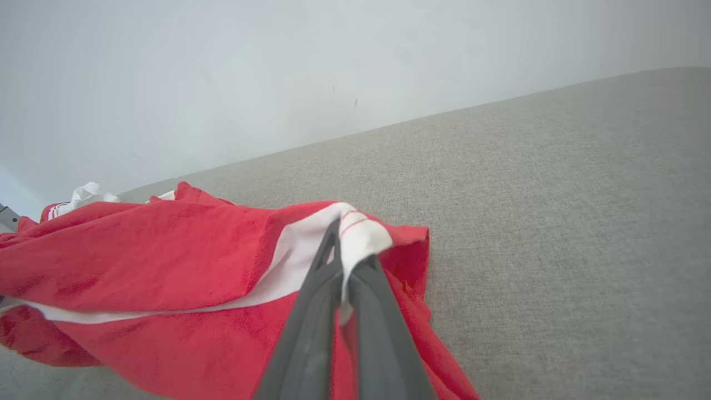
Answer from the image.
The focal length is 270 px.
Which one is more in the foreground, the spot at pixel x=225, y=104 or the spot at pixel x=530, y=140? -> The spot at pixel x=530, y=140.
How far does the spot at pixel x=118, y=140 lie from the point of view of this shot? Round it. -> ~65cm.
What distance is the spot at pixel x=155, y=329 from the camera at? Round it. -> ~15cm.
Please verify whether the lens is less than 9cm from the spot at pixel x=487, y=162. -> No.
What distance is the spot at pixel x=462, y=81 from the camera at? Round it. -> ~47cm.
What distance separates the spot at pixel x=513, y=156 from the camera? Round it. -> ~23cm.
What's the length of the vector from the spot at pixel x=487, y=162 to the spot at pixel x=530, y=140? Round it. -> ~5cm.
